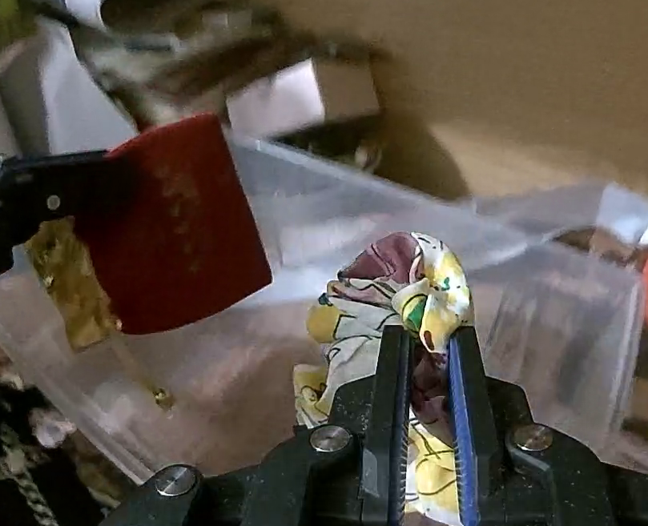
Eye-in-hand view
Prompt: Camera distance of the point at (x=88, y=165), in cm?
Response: about 16.3 cm

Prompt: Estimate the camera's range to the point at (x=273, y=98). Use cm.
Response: about 28.2 cm

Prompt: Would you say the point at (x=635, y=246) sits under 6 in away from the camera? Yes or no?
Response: no

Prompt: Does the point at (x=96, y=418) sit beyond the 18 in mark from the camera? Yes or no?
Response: no

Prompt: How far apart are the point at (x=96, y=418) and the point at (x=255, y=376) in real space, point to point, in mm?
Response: about 89 mm

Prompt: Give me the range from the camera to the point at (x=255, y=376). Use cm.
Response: about 24.4 cm

